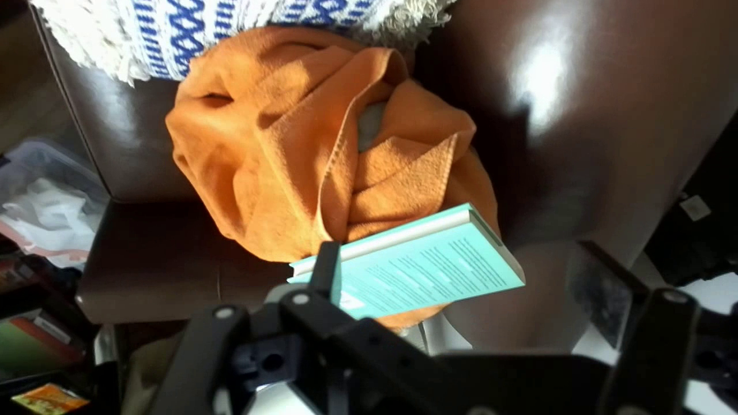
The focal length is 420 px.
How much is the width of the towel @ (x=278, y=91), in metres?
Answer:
0.264 m
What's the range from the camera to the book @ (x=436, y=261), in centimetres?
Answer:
45.4 cm
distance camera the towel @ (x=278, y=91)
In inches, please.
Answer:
19.5 in
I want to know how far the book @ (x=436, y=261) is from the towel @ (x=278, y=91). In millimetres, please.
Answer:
267 mm
